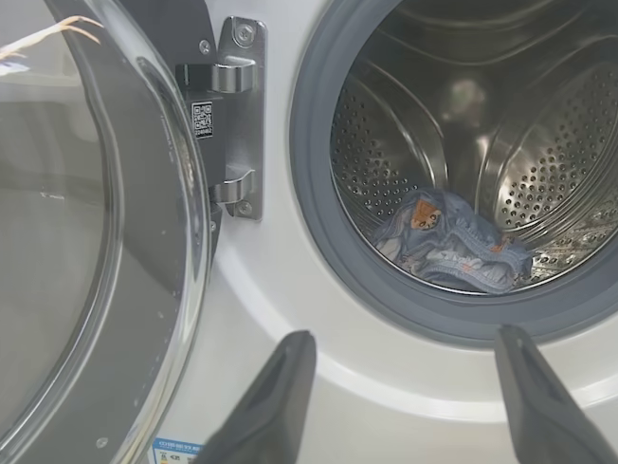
point (562, 204) observed depth: 0.646 m.
point (299, 355) observed depth: 0.095 m.
point (175, 353) observed depth: 0.212 m.
point (572, 333) observed depth: 0.371 m.
